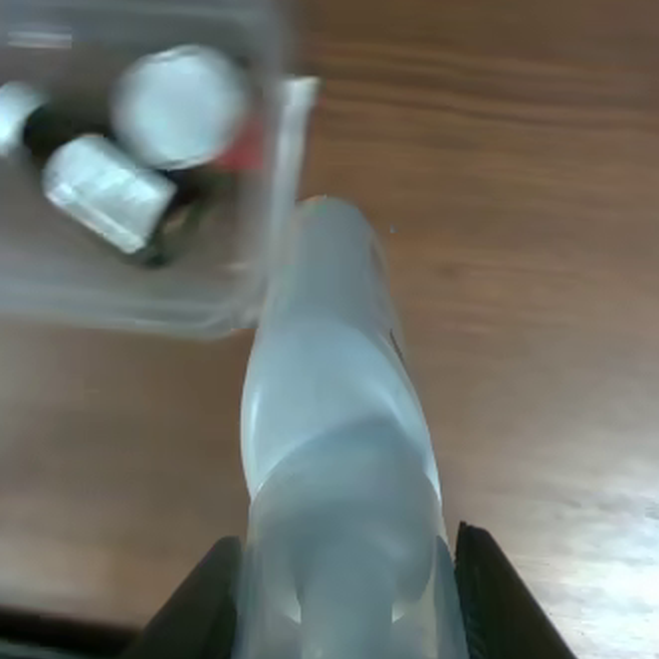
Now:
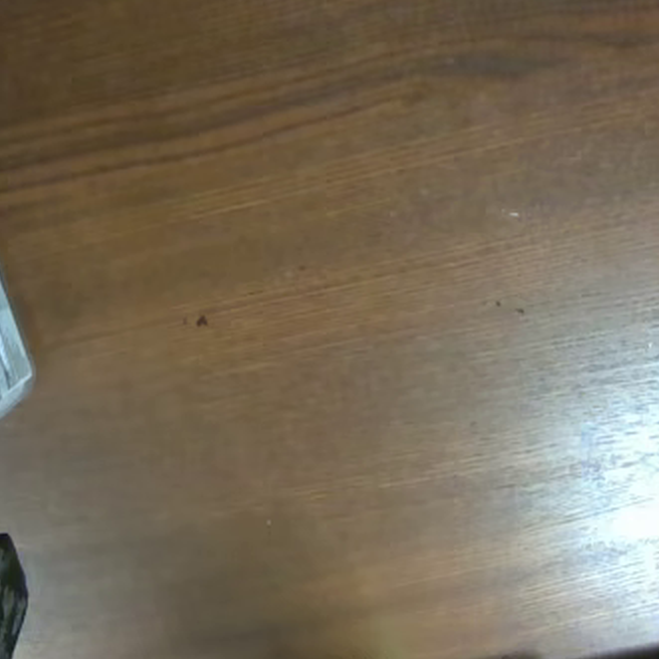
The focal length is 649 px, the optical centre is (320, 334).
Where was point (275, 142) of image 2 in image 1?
[584, 134]
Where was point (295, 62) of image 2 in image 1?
[631, 69]
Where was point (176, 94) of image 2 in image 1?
[512, 62]
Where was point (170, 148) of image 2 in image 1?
[486, 107]
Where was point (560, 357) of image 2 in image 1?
out of view
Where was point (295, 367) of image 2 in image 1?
[516, 341]
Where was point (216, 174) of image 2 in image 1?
[518, 144]
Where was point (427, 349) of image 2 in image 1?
[643, 366]
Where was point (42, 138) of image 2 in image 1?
[376, 60]
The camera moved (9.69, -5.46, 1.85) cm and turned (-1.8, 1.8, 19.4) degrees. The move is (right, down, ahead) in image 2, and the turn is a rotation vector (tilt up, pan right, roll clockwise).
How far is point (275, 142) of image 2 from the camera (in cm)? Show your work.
Match in image 1: (584, 134)
Lens distortion: small
With the camera's turn undone = (584, 134) rotated by (1.8, -1.8, -19.4) degrees = (479, 41)
Shift in x = 479 - 275 = 204 px
Pixels from centre = 479 - 320 = 159 px
Depth = (focal length × move right - pixels from centre × move ahead) / shift = (649 × 9.69 - 159 × 1.85) / 204 = (6288.81 - 294.15) / 204 = 5994.66 / 204 = 29.4 cm
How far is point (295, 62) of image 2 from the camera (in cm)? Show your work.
Match in image 1: (631, 69)
Lens distortion: small
With the camera's turn undone = (631, 69) rotated by (1.8, -1.8, -19.4) degrees = (503, -37)
Shift in x = 503 - 295 = 208 px
Pixels from centre = 503 - 320 = 183 px
Depth = (focal length × move right - pixels from centre × move ahead) / shift = (649 × 9.69 - 183 × 1.85) / 208 = (6288.81 - 338.55) / 208 = 5950.26 / 208 = 28.6 cm
